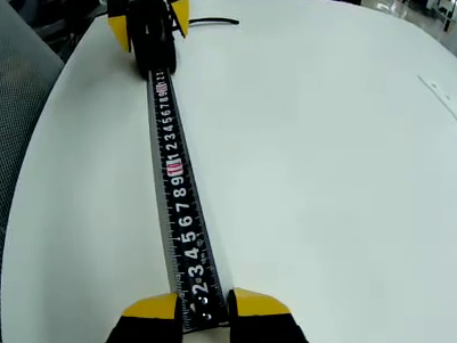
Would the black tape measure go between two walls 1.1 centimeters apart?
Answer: No
